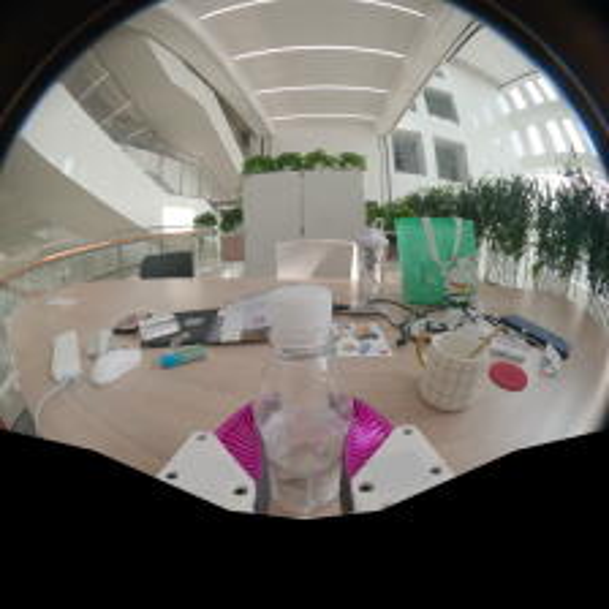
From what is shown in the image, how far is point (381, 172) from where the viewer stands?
6.762 metres

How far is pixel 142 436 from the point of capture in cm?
18.9

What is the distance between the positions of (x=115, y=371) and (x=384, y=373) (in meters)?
0.434

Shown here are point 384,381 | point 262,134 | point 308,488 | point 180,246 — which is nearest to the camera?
point 308,488

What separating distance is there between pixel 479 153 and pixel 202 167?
7.730 metres

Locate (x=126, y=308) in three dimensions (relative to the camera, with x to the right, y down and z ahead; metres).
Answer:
(-0.604, 0.018, 0.628)

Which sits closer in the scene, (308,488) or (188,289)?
(308,488)

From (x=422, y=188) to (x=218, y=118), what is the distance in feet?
17.056

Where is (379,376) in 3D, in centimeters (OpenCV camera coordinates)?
(10.8, 10.8, 32.7)

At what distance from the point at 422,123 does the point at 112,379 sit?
341.41 inches

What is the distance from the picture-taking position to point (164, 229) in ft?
12.169

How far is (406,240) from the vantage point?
1.993 feet

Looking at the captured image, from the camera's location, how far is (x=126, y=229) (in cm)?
277.9

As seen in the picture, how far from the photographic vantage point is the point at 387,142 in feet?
20.279

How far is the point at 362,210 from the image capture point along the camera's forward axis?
107.35 inches

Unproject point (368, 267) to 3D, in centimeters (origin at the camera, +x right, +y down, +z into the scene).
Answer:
(16.3, -9.2, 60.2)

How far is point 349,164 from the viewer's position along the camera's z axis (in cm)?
264.7

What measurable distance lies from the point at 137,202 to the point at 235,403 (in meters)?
4.053

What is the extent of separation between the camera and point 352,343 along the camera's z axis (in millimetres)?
428

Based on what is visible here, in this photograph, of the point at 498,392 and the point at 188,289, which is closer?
the point at 498,392

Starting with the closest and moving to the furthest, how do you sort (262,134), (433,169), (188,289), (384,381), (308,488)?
(308,488)
(384,381)
(188,289)
(433,169)
(262,134)

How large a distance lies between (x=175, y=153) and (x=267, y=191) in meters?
3.562
